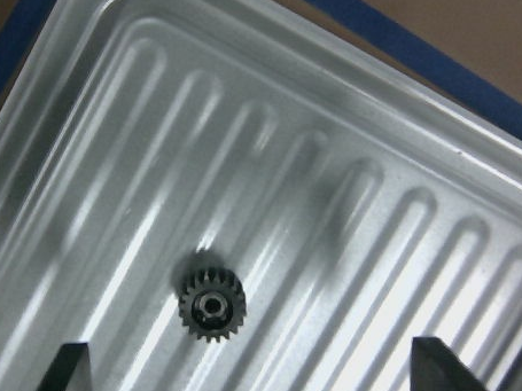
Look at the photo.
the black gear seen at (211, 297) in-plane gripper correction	1.1 centimeters left, 1.5 centimeters up
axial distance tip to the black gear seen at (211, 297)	0.8 centimeters
